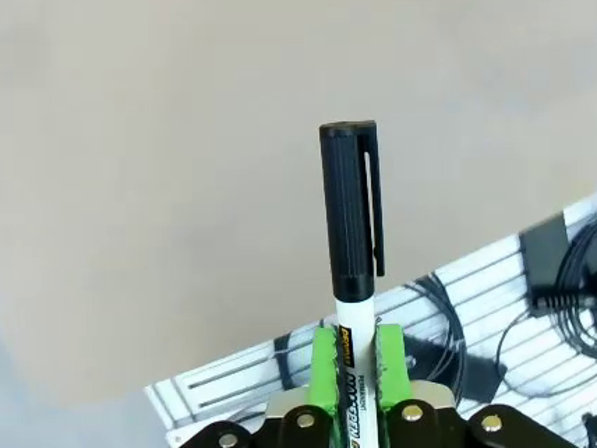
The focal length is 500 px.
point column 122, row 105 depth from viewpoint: 0.434 m
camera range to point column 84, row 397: 0.484 m
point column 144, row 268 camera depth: 0.459 m
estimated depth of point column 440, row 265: 0.450 m
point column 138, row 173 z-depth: 0.444 m
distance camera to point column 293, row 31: 0.420 m
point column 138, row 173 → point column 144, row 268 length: 0.089 m
